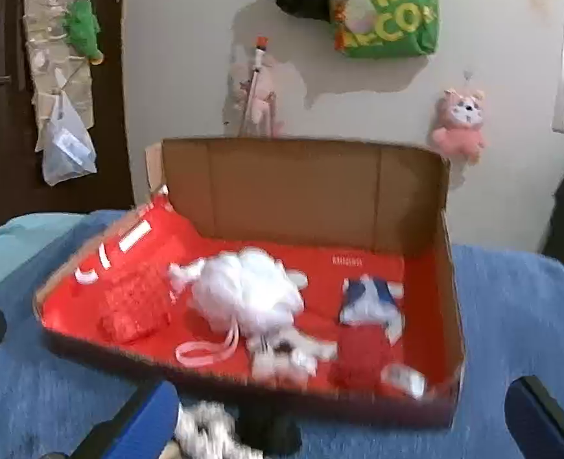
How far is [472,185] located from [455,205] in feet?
0.328

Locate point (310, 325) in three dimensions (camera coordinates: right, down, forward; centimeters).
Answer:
(2.5, 8.8, 35.7)

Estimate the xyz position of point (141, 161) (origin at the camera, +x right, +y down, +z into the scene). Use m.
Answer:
(-0.657, -0.321, 1.756)

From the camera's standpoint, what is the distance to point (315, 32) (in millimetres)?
1280

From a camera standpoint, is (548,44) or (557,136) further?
(557,136)

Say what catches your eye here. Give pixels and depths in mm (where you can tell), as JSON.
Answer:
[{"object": "white bath puff", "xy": [249, 296], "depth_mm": 306}, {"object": "blue-and-white pouch", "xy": [370, 302], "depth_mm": 355}, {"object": "red mesh puff", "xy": [135, 306]}, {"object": "small white plush", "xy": [288, 358], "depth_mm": 300}]

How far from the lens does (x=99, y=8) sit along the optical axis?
1.348m

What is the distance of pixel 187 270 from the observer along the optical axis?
423 mm

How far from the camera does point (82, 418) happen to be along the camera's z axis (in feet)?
0.858

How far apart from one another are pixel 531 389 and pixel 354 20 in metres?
1.218

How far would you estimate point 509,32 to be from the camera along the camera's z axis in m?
1.047

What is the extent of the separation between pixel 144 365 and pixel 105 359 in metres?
0.050

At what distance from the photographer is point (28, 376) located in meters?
0.297

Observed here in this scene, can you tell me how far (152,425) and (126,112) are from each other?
5.995 feet

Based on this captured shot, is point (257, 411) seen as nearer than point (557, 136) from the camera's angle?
Yes

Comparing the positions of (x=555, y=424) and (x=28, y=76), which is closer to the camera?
(x=555, y=424)

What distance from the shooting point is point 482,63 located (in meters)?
1.126

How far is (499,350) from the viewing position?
1.015 feet
